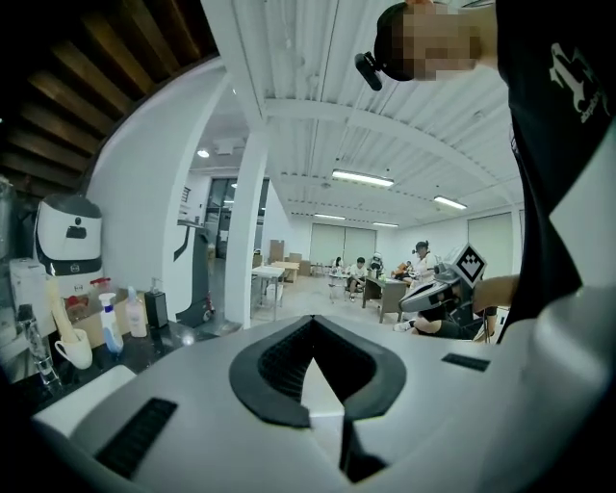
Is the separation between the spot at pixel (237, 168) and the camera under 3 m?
No
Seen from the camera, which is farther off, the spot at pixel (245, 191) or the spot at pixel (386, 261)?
The spot at pixel (386, 261)
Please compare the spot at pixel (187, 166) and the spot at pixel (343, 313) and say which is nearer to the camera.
The spot at pixel (187, 166)
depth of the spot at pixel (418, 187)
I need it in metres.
2.86 m
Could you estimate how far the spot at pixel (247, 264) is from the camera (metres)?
1.54 m
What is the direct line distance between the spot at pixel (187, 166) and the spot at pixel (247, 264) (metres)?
1.11 m
